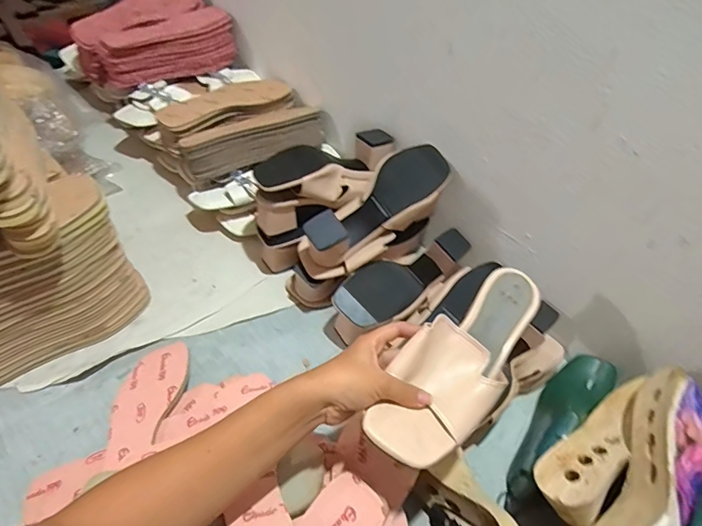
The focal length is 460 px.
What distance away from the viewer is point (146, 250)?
2.458 feet

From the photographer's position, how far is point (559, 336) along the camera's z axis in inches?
26.78

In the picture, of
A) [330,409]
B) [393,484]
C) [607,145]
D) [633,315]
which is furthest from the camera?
[633,315]

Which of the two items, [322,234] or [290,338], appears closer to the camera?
[322,234]

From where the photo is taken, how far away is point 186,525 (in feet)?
1.11

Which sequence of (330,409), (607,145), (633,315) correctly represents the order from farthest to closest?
1. (633,315)
2. (607,145)
3. (330,409)

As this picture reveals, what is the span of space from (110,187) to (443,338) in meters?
0.69

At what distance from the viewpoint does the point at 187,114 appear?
76.2cm

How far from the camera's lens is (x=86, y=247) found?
0.55 m

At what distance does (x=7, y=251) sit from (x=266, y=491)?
1.221 ft

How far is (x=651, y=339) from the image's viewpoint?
56.5 cm

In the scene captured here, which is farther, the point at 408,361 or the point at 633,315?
the point at 633,315

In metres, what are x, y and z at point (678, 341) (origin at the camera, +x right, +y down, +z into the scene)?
(0.387, 0.093, 0.540)

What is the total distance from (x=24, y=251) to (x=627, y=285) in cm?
68.2

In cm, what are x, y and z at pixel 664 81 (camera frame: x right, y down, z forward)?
(29.4, -17.0, 42.9)

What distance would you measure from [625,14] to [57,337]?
737 millimetres

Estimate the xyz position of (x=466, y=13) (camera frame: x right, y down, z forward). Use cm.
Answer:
(14.1, -30.5, 56.0)

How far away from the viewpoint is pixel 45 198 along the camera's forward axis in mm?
457

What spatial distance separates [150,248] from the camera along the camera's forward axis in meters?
0.75

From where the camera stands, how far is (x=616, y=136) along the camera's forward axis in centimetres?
48.6

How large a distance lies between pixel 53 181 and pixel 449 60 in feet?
1.72

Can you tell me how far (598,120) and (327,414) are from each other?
41.6 cm

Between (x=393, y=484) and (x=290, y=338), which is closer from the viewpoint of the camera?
(x=393, y=484)
